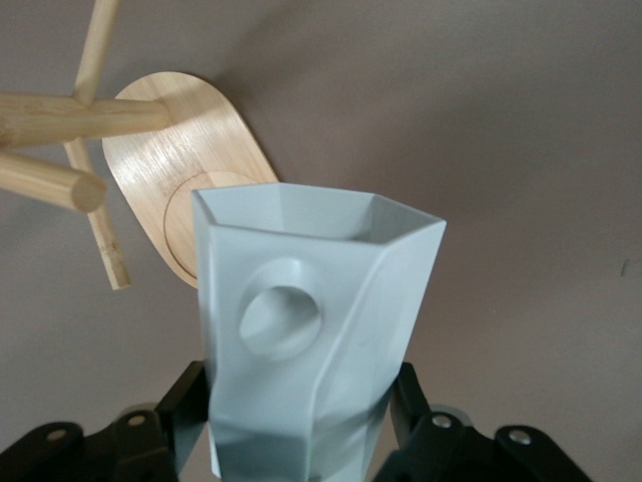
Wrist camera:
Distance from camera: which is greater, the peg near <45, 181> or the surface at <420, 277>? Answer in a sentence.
Between the peg near <45, 181> and the surface at <420, 277>, the greater distance from the camera belongs to the surface at <420, 277>.

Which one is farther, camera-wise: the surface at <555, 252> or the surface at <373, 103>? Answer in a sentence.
In terms of distance to the camera, between the surface at <555, 252> and the surface at <373, 103> the larger belongs to the surface at <555, 252>.

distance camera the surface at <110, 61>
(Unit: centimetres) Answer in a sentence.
The depth of the surface at <110, 61> is 34 cm.

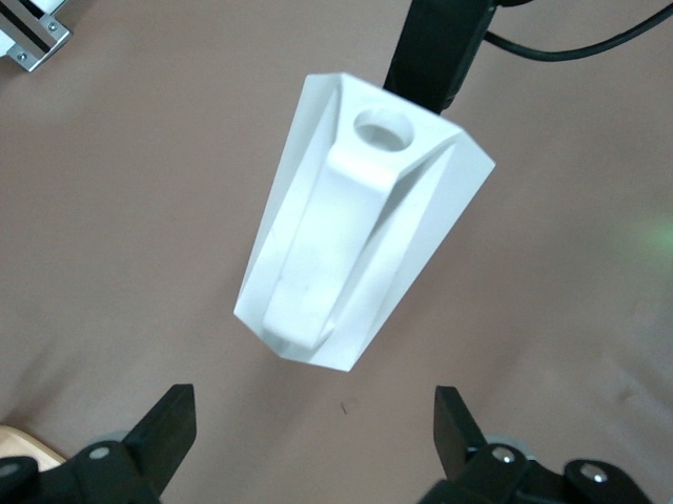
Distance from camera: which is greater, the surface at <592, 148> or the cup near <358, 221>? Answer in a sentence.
Between the surface at <592, 148> and the cup near <358, 221>, the greater distance from the camera belongs to the surface at <592, 148>.

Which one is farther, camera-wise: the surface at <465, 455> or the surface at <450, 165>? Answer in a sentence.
In terms of distance to the camera, between the surface at <465, 455> and the surface at <450, 165> the larger belongs to the surface at <450, 165>.

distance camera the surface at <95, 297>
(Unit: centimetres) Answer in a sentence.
The depth of the surface at <95, 297> is 56 cm.

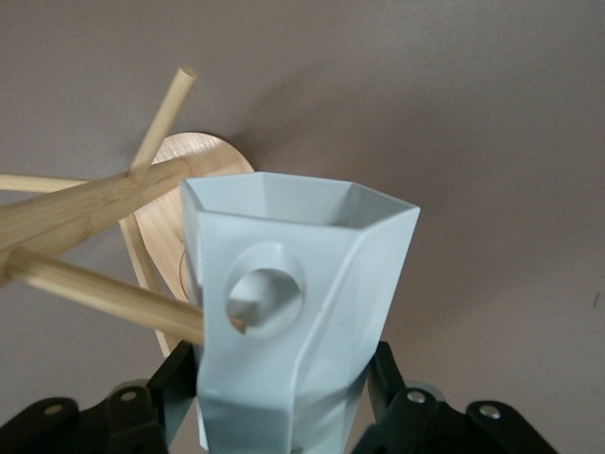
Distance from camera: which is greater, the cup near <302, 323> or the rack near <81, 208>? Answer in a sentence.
Between the cup near <302, 323> and the rack near <81, 208>, the greater distance from the camera belongs to the rack.

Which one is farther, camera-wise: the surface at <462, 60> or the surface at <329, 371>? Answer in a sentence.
In terms of distance to the camera, between the surface at <462, 60> and the surface at <329, 371> the larger belongs to the surface at <462, 60>.

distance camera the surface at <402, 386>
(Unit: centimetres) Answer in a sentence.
The depth of the surface at <402, 386> is 12 cm.

